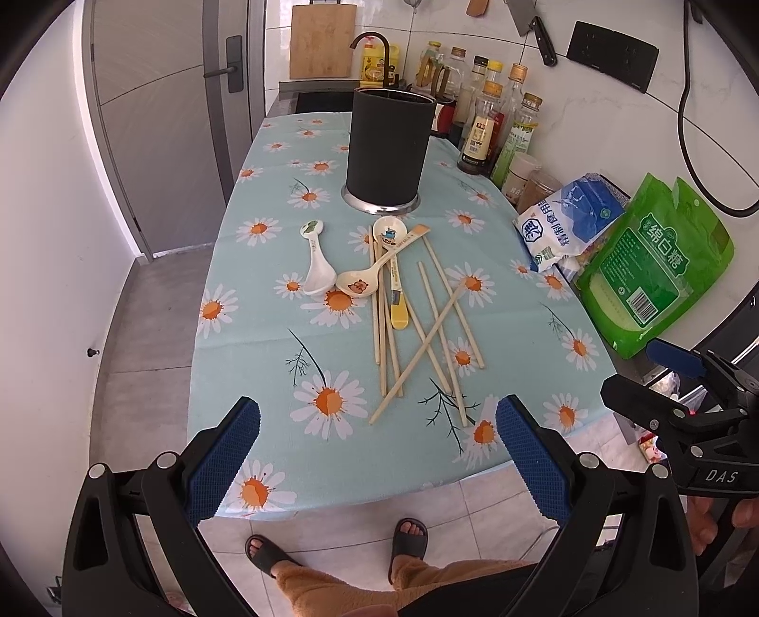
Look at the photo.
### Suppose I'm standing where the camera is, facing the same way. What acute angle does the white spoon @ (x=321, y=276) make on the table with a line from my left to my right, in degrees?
78°

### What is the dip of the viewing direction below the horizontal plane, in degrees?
52°

